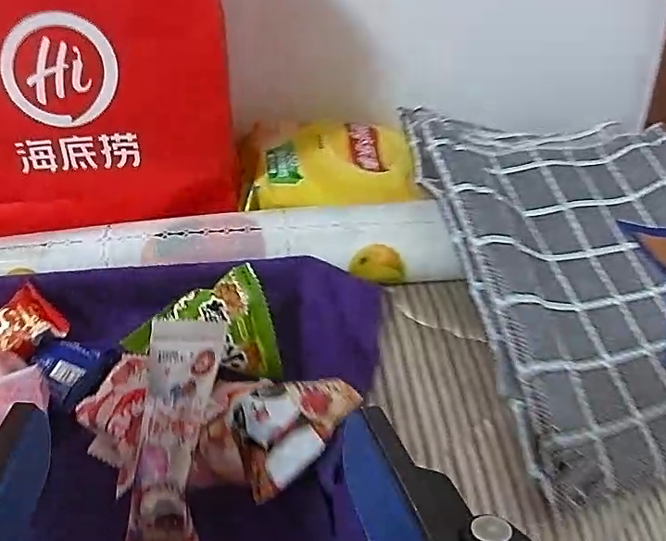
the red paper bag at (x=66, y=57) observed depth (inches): 13
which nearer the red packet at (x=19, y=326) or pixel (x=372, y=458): pixel (x=372, y=458)
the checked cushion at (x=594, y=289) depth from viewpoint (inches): 15
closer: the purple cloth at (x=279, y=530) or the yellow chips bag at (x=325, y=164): purple cloth
